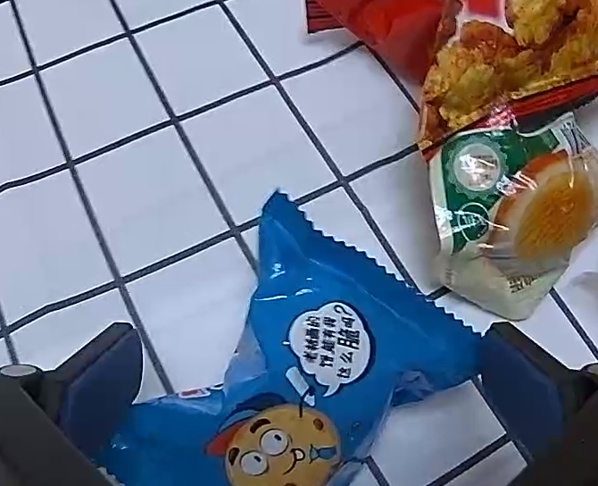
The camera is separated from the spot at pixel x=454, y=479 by 17.1 centimeters.
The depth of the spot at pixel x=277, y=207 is 16.2 centimeters.
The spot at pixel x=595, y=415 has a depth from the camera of 8.6 centimeters.
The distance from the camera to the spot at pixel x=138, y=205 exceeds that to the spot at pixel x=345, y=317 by 5.7 centimeters.
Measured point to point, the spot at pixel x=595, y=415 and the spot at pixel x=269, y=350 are 7.5 centimeters apart.
